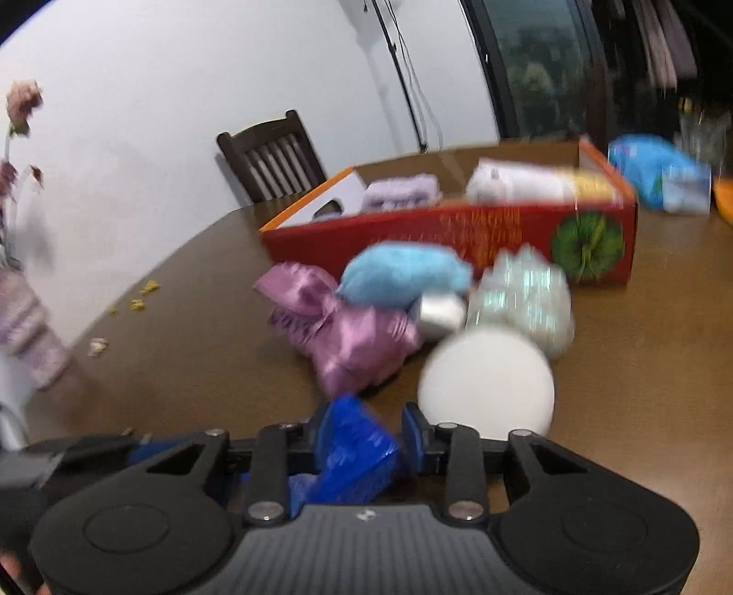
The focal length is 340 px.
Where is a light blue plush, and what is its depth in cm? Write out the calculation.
Location: (403, 273)
Edge pixels: (402, 309), (409, 241)
Size in the image = √((409 - 402)² + (309 - 241)²) = 68 px
Physical size ≈ 4.1 cm
Distance from the camera = focal length · physical size / size in the image = 340 · 4.1 / 68 = 20.5 cm
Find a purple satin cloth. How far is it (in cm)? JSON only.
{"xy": [344, 330], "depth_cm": 19.3}
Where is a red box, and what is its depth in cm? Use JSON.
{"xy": [458, 234], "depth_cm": 23.6}
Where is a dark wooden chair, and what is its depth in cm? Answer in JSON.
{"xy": [275, 156], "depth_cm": 97.9}
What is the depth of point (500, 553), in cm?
4.5
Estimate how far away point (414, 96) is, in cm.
147.5
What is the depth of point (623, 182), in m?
0.185
